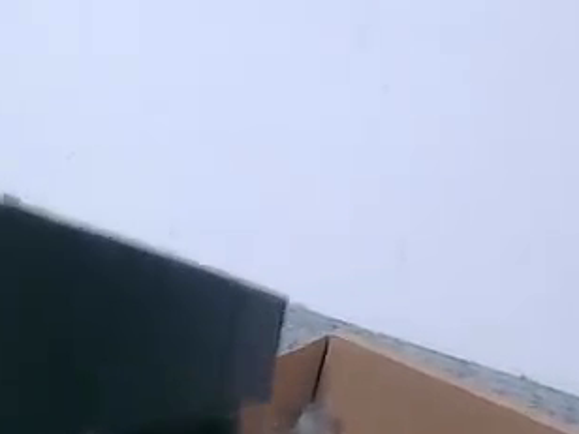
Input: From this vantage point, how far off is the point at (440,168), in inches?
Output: Close to 17.3 in.
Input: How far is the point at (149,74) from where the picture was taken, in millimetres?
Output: Estimated at 497 mm.
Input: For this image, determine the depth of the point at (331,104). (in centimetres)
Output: Estimated at 45.7 cm.
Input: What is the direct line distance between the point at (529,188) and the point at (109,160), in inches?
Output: It's about 9.7 in.
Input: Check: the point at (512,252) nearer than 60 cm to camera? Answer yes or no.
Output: Yes
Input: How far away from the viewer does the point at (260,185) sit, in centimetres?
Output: Its depth is about 48.1 cm.
